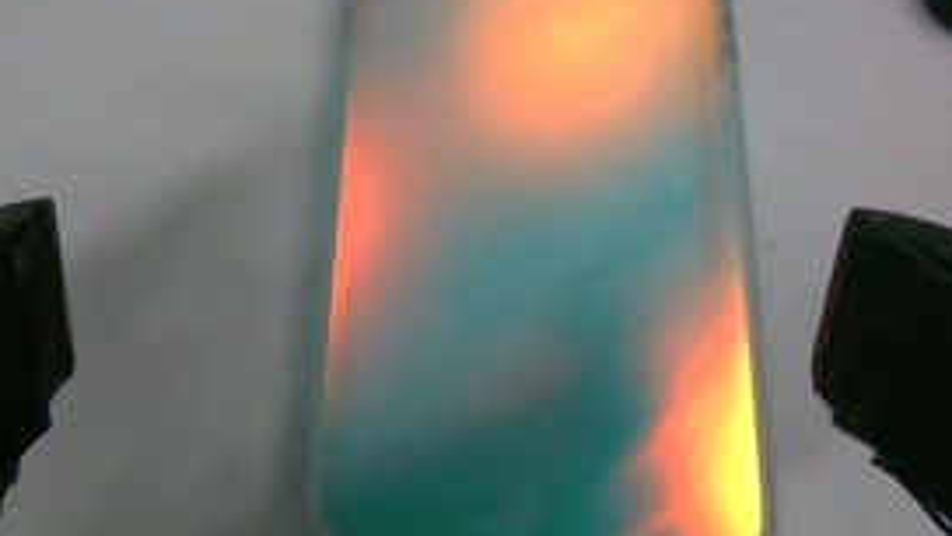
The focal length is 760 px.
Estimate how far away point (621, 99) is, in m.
0.148
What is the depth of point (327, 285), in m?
0.142
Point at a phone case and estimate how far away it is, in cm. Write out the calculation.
Pixel: (537, 436)
Edge pixels: (337, 208), (747, 208)
Size in pixels = 747 − 337 = 410 px
Physical size ≈ 7.6 cm
Distance from the camera = focal length × physical size ÷ size in pixels = 760 × 7.6 ÷ 410 = 14.1 cm
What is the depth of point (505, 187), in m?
0.145
